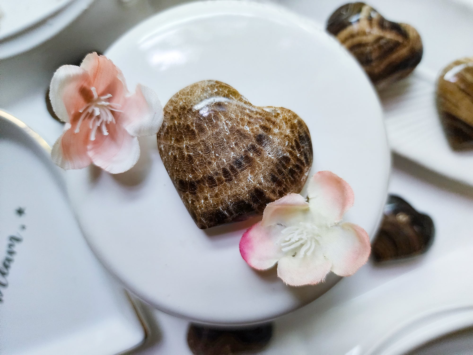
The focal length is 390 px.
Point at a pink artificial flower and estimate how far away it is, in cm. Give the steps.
Position in the image: (308, 234)
Opposite edges: (243, 258), (355, 224)
Size in pixels = sqrt((355 - 243)^2 + (258 - 224)^2) = 117 px
Actual size ≈ 3.6 cm
Depth = focal length * actual size / size in pixels = 390 * 3.6 / 117 = 12.0 cm
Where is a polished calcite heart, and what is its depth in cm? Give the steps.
Position in the image: (231, 152)
Opposite edges: (161, 128), (306, 178)
Size in pixels = sqrt((306 - 161)^2 + (178 - 128)^2) = 153 px
Actual size ≈ 5.0 cm
Depth = focal length * actual size / size in pixels = 390 * 5.0 / 153 = 12.7 cm
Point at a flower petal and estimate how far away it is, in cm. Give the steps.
Position in the image: (67, 90)
Opposite edges: (61, 120), (72, 65)
Size in pixels = sqrt((72 - 61)^2 + (120 - 65)^2) = 56 px
Actual size ≈ 1.7 cm
Depth = focal length * actual size / size in pixels = 390 * 1.7 / 56 = 11.8 cm
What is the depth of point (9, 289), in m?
0.17
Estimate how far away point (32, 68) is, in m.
0.17
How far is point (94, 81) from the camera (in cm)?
12.3
